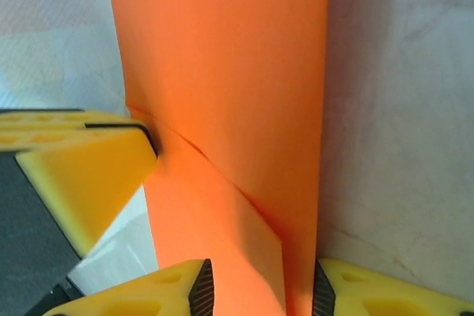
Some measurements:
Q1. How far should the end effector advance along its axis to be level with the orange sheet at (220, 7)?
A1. 20 millimeters

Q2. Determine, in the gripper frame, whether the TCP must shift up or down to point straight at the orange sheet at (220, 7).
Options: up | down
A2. up

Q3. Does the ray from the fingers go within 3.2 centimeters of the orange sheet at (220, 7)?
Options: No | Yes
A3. No

